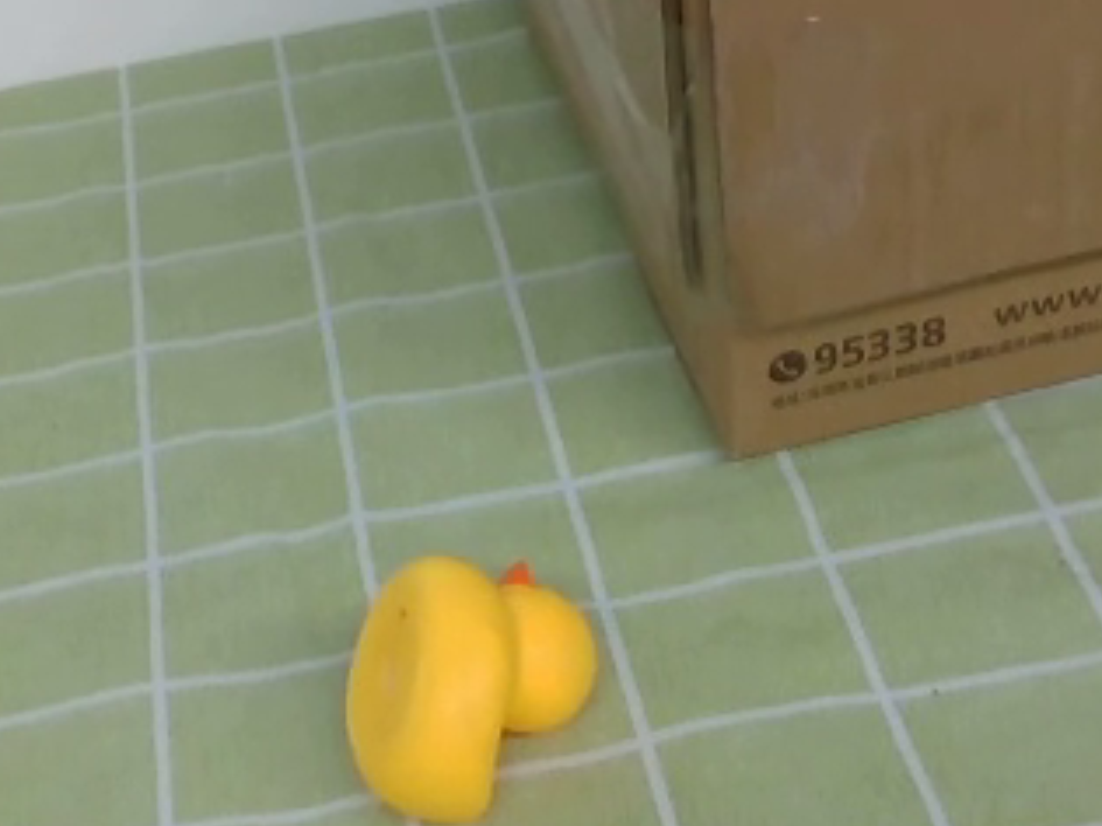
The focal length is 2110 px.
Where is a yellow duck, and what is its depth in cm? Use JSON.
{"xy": [467, 659], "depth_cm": 39.9}
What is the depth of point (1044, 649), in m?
0.415
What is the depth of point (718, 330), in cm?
44.8
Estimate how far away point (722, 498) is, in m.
0.461
